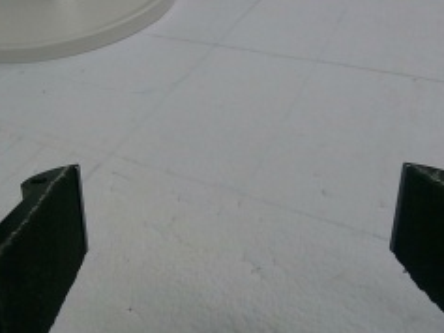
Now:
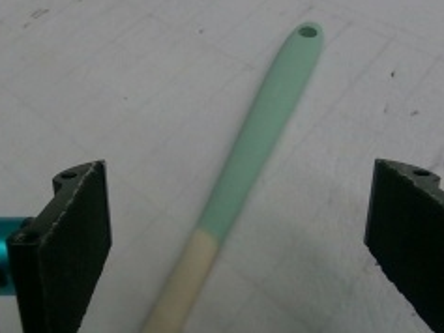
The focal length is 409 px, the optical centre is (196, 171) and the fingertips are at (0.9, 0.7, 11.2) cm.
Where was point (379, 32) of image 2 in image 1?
[38, 141]
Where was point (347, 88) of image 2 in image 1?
out of view
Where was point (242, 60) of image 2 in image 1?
out of view
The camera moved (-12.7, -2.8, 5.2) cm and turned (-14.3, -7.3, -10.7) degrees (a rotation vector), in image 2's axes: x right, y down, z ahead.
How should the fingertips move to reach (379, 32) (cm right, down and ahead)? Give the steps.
Match in image 1: (38, 141)
Lens distortion: small
Corrected for the turn = (38, 141) rotated by (14.3, 7.3, 10.7) degrees = (106, 13)
Parallax in x = 106 - 379 = -273 px
Pixels from centre = 106 - 196 = -90 px
Depth = (focal length * move right - pixels from centre * move ahead) / parallax = (409 * (-12.7) - (-90) * 5.2) / (-273) = (-5194.3 - (-468)) / (-273) = -4726.3 / (-273) = 17.3 cm
Right of the camera = (x - centre x) * depth / focal length = (379 - 196) * 17.3 / 409 = 7.7 cm
Down from the camera = (y - centre y) * depth / focal length = (32 - 171) * 17.3 / 409 = -5.9 cm
Offset = (right, down, depth) - fingertips = (7.7, -5.9, 17.3) - (0.9, 0.7, 11.2) = (6.8, -6.6, 6.1) cm
Would the fingertips close on that exact spot? no
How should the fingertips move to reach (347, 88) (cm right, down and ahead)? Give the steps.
Match in image 1: out of view, so can't triangulate
Depth by eye ~ 15.7 cm
Right of the camera = (x - centre x) * depth / focal length = (347 - 196) * 15.7 / 409 = 5.8 cm
Down from the camera = (y - centre y) * depth / focal length = (88 - 171) * 15.7 / 409 = -3.2 cm
Offset = (right, down, depth) - fingertips = (5.8, -3.2, 15.7) - (0.9, 0.7, 11.2) = (4.9, -3.9, 4.5) cm
Would the fingertips close on that exact spot? no
